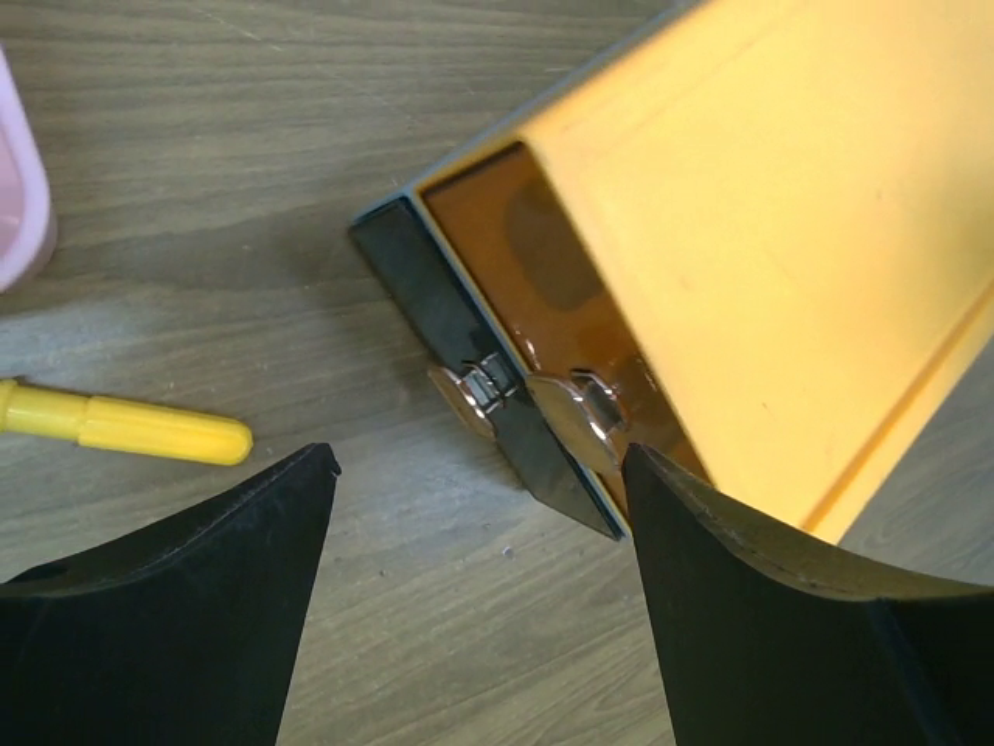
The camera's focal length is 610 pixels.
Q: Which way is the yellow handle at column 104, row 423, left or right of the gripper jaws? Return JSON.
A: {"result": "left"}
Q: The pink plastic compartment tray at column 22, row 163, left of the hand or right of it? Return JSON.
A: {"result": "left"}
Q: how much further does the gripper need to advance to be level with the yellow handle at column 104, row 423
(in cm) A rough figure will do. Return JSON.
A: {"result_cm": 4}
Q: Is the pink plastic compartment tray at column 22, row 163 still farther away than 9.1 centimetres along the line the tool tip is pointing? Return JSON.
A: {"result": false}
